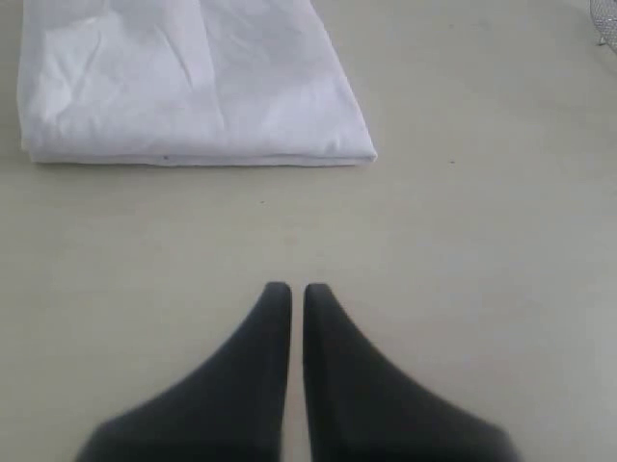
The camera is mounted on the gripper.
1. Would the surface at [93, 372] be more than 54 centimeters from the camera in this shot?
No
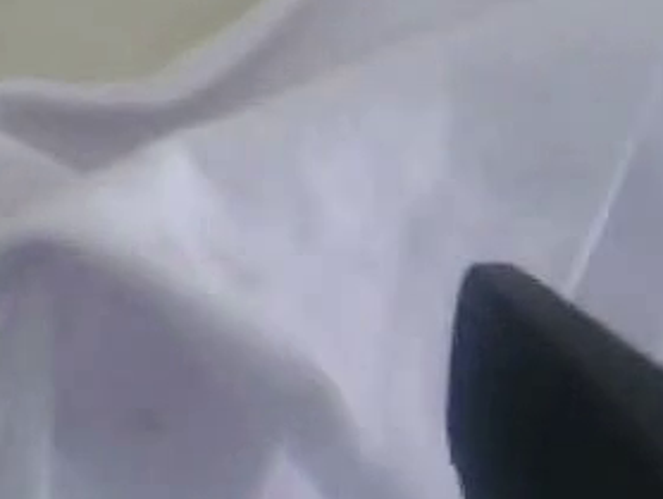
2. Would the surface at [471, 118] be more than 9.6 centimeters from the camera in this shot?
Yes
